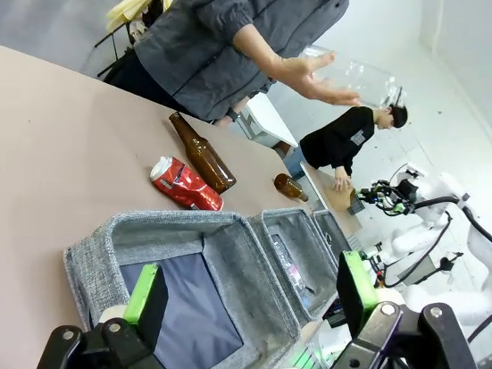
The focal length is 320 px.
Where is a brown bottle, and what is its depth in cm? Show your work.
Pixel: (209, 164)
Endpoints: (171, 114), (227, 190)
Size in the image = sqrt((227 - 171)**2 + (190 - 114)**2) = 94 px
Real size ~ 19.7 cm
Depth = focal length * real size / size in the image = 320 * 19.7 / 94 = 67.1 cm
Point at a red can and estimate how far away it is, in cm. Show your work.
Pixel: (173, 177)
Endpoints: (176, 202), (197, 174)
Size in the image = sqrt((197 - 176)**2 + (202 - 174)**2) = 35 px
Real size ~ 5.8 cm
Depth = focal length * real size / size in the image = 320 * 5.8 / 35 = 53.0 cm
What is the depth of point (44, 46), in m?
1.995
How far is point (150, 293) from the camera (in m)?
0.113
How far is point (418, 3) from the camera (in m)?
3.098
